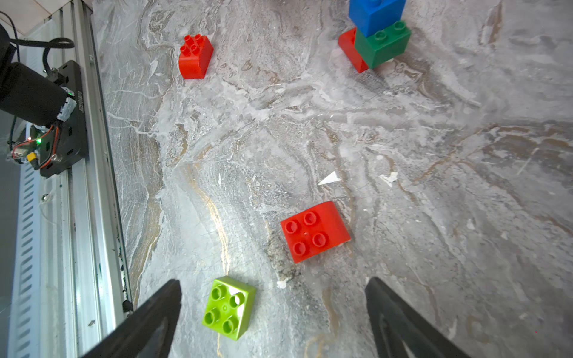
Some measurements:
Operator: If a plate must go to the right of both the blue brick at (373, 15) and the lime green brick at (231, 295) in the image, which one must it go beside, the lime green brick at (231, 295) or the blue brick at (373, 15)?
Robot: the blue brick
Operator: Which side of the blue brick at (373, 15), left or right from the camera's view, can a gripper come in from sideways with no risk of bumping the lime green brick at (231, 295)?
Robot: right
